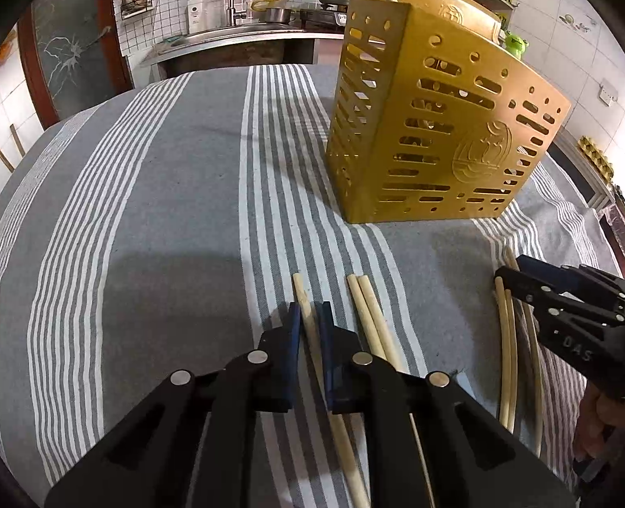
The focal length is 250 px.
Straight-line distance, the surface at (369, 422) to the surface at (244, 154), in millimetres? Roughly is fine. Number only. 190
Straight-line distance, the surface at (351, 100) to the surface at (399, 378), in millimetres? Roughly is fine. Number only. 137
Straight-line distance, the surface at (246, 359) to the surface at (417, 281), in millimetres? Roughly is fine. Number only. 105
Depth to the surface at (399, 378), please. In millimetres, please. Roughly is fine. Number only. 68
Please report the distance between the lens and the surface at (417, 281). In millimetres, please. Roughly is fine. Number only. 137
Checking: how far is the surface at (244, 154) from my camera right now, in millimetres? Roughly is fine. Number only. 181
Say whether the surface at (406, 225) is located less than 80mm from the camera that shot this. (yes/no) No
